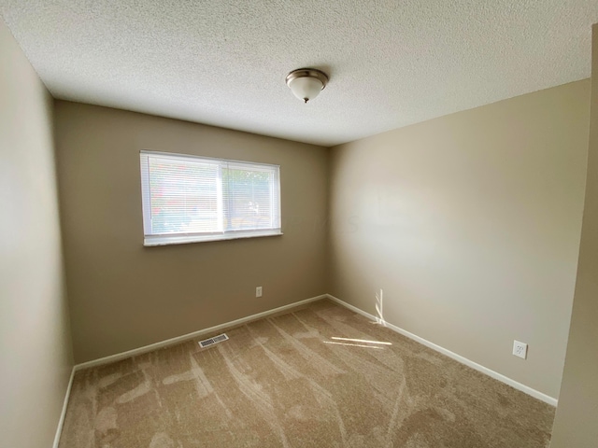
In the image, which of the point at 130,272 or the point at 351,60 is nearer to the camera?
the point at 351,60

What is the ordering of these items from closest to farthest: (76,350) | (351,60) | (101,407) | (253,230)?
(351,60)
(101,407)
(76,350)
(253,230)

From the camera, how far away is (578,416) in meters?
1.14

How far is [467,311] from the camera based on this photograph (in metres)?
2.12

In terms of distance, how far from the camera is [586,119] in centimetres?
152

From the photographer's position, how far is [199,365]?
2086 millimetres

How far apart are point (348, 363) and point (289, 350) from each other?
1.91ft

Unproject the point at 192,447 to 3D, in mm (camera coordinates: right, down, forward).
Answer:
(-633, 1324, 1378)

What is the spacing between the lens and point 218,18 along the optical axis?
3.47ft

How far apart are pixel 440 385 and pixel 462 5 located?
2.43m

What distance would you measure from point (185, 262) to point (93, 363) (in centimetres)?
110

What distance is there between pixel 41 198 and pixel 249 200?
5.73ft

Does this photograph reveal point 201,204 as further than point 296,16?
Yes

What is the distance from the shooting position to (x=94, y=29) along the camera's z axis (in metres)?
1.12

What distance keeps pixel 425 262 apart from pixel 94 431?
2.92 m

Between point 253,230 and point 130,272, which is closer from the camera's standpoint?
point 130,272

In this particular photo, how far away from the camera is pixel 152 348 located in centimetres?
229

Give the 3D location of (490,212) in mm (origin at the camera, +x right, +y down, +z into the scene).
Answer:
(1609, -98, 1962)

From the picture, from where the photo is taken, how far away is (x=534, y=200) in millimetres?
1740

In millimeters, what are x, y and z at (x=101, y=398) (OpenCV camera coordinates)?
(-1461, 1288, 1722)

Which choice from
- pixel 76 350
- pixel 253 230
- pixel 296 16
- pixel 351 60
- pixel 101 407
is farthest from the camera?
pixel 253 230

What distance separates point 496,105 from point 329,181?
2.00 m

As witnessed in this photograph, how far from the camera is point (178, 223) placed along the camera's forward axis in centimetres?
239
